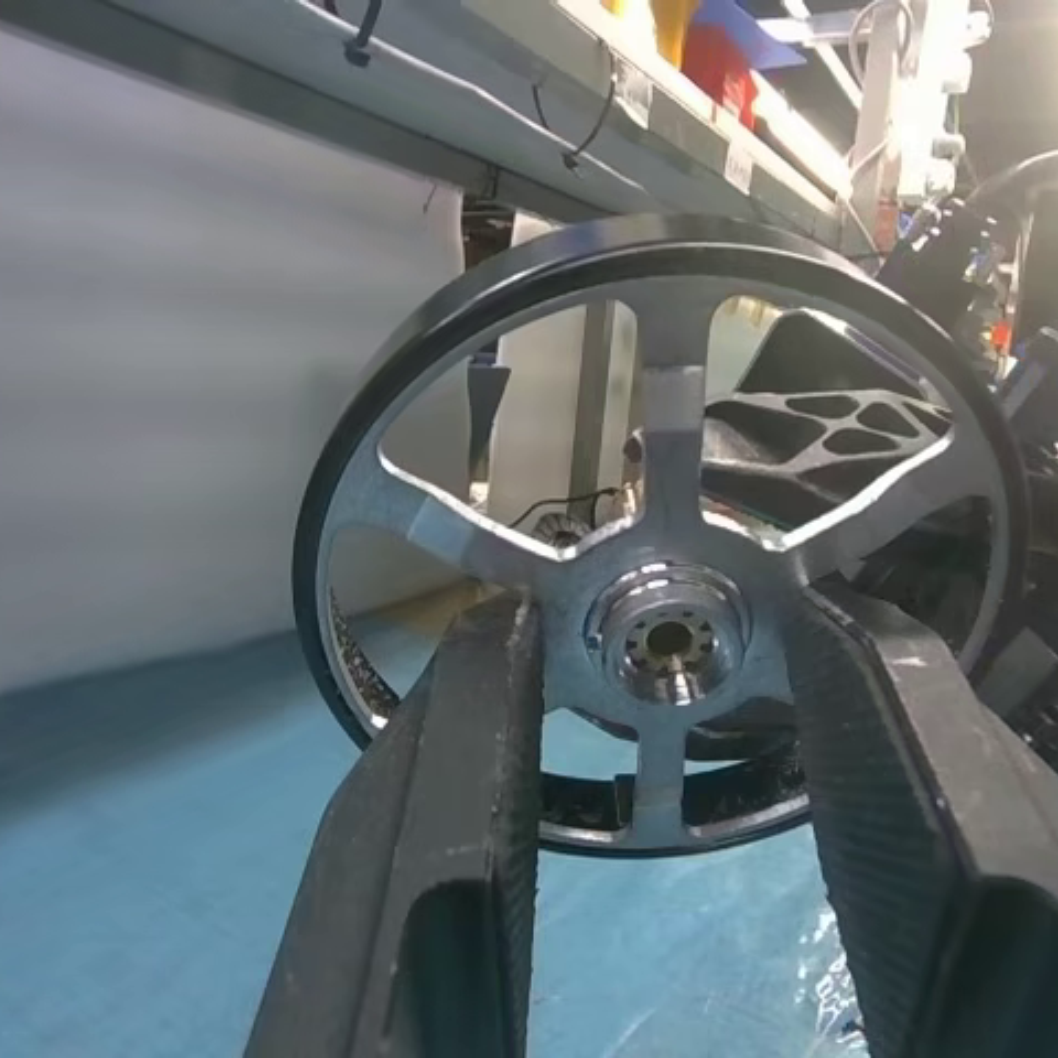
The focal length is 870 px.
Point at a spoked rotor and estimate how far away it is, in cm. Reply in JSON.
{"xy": [666, 607], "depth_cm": 9.6}
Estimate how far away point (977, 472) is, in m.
0.098
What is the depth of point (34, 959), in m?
0.341
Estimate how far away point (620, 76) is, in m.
0.497
